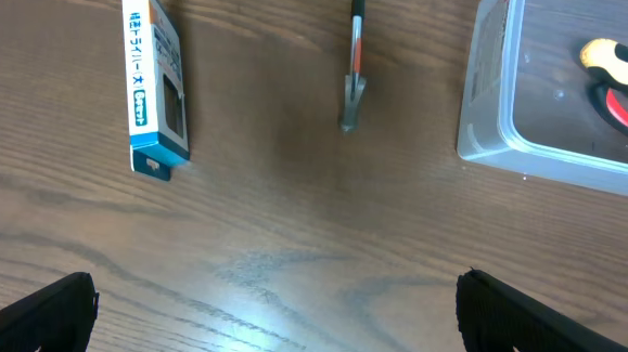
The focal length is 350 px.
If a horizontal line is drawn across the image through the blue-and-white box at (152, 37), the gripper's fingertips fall below it.
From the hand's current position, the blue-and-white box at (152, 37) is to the left.
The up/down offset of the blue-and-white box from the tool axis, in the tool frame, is 42 millimetres up.
